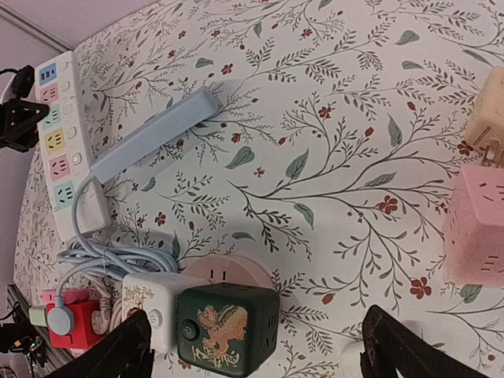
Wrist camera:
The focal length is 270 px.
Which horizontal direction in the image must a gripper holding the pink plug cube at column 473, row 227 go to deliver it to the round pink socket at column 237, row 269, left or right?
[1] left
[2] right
1
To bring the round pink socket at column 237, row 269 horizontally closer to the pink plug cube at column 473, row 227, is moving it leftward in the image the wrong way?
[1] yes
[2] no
1
